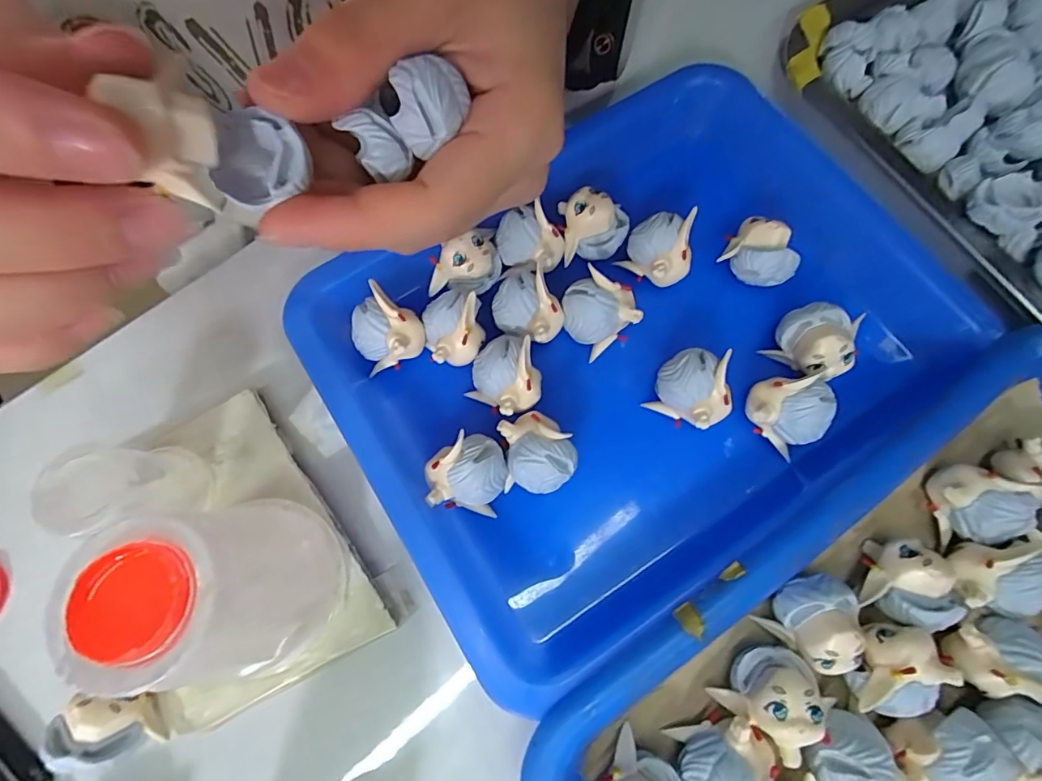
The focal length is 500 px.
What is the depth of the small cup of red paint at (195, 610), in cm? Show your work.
Opposite edges: (44, 618), (348, 568)
True span ≈ 9.0 cm
Apparent span = √((348 − 44)² + (618 − 568)²) = 308 px
Depth = focal length × true span ÷ apparent span = 500 × 9.0 ÷ 308 = 14.6 cm
